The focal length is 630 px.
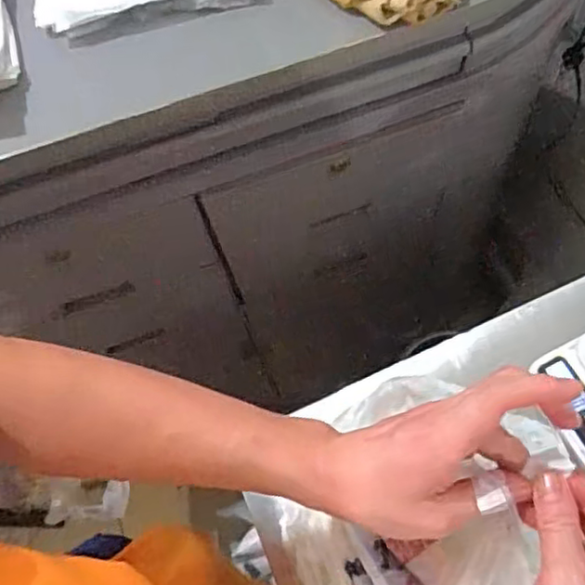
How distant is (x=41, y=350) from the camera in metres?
0.41

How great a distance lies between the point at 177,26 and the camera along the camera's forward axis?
565mm

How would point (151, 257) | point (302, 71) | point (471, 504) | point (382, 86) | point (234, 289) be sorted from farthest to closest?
point (234, 289), point (151, 257), point (382, 86), point (302, 71), point (471, 504)

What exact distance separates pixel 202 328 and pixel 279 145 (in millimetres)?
322

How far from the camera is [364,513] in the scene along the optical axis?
37.8 centimetres

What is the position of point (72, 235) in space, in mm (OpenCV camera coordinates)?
(-221, -59, 643)

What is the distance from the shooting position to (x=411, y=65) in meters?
0.58

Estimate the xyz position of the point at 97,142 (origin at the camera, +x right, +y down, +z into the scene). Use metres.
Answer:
(-0.165, -0.128, 0.537)

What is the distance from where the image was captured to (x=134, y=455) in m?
0.39

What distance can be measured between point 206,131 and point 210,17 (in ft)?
0.34

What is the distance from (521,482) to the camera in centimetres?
37.9

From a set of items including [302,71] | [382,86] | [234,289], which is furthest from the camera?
[234,289]

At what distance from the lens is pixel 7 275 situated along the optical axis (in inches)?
25.77

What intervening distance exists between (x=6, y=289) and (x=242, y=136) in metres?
0.29

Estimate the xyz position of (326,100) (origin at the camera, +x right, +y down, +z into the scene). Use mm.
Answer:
(32, -183, 586)

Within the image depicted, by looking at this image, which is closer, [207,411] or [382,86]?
[207,411]

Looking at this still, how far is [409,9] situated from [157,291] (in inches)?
17.00

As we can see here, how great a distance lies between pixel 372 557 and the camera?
0.51m

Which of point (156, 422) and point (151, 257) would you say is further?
point (151, 257)

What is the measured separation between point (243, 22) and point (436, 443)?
1.360 ft

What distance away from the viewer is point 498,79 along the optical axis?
2.148 ft

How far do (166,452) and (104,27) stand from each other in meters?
0.39

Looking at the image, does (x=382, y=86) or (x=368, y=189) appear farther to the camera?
(x=368, y=189)
